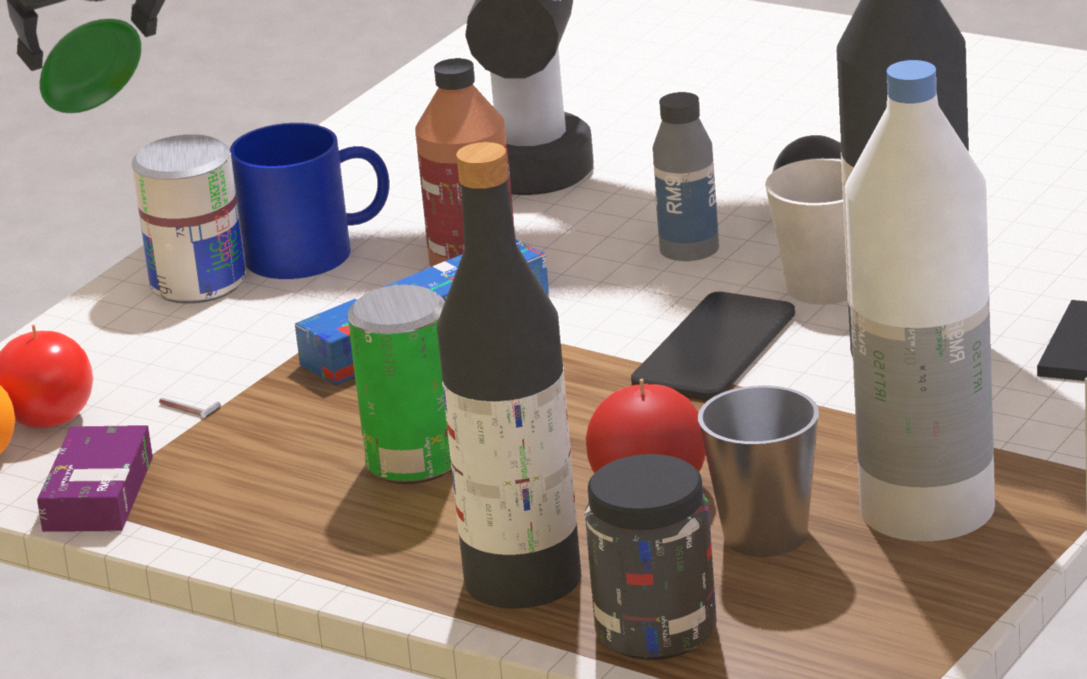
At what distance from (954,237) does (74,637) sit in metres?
1.80

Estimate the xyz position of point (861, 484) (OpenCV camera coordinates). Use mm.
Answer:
(206, 94, 2319)

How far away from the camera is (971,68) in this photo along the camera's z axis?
9.728ft

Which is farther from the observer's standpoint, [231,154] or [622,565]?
[231,154]

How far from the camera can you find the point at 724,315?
258.6 centimetres

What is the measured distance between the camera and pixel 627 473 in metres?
2.19

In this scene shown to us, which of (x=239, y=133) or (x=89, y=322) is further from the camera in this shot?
(x=239, y=133)

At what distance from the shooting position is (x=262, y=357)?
2.60 meters

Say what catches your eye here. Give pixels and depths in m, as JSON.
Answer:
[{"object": "bottle", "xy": [920, 320], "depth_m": 2.226}, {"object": "cup", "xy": [761, 466], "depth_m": 2.257}]

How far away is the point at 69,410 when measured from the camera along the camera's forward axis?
2.51 metres

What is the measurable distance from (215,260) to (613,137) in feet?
1.28

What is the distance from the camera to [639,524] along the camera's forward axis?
215.3 cm

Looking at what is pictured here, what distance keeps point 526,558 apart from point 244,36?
3.08 metres

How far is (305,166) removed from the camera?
2.68 metres

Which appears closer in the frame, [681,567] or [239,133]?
[681,567]

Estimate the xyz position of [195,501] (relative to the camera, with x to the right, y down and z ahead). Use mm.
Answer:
(-236, 110, 2423)

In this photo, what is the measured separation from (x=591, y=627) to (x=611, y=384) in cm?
32.1

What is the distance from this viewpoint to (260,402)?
2542 mm
